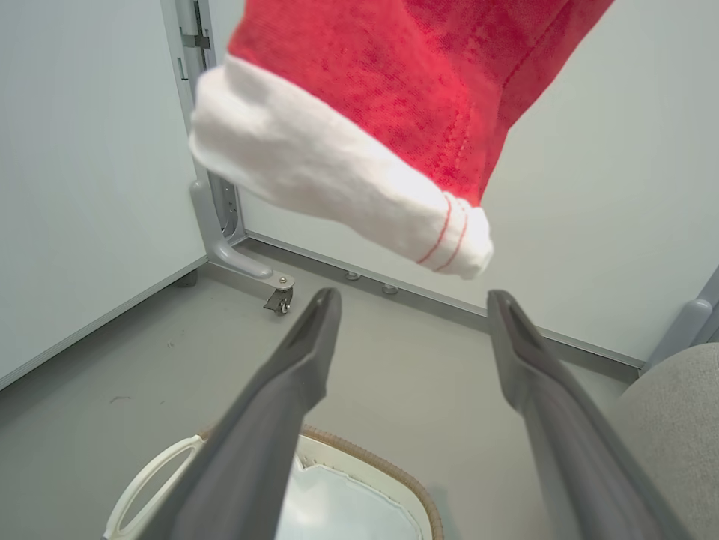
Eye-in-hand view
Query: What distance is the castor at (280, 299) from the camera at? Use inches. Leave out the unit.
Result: 33.3
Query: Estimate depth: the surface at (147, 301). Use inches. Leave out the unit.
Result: 35.9
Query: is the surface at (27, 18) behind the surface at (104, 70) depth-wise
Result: no
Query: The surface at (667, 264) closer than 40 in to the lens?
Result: yes
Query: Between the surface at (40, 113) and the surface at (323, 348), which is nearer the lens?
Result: surface at (323, 348)
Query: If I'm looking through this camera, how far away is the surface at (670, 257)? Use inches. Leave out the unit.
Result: 21.8
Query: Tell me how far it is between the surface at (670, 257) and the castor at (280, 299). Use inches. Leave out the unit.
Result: 29.9
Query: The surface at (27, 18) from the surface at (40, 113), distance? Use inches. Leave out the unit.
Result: 4.6
